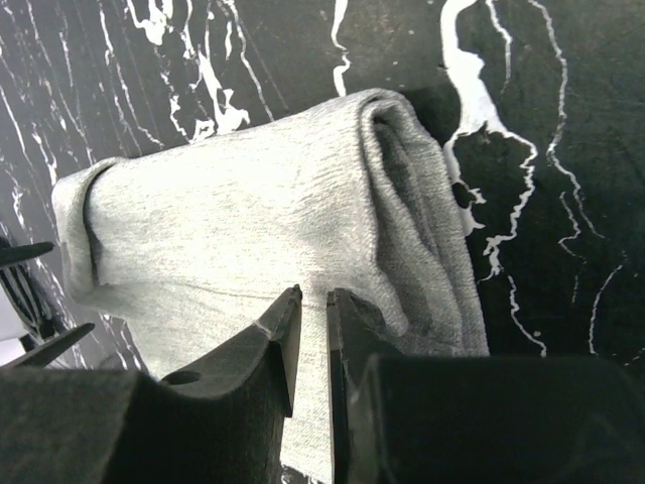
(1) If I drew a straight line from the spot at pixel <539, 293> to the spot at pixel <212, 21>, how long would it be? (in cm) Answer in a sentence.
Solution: The Euclidean distance from the spot at pixel <539, 293> to the spot at pixel <212, 21> measures 13.9 centimeters.
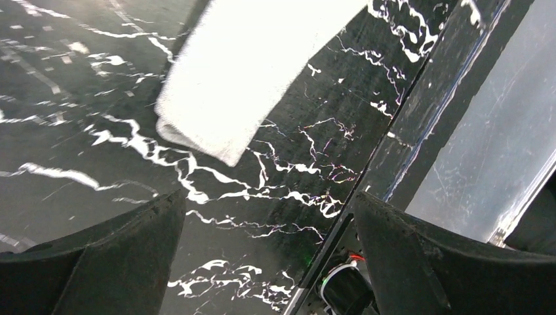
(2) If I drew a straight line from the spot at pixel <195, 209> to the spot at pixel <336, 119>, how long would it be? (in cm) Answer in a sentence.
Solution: The Euclidean distance from the spot at pixel <195, 209> to the spot at pixel <336, 119> measures 17.0 centimeters.
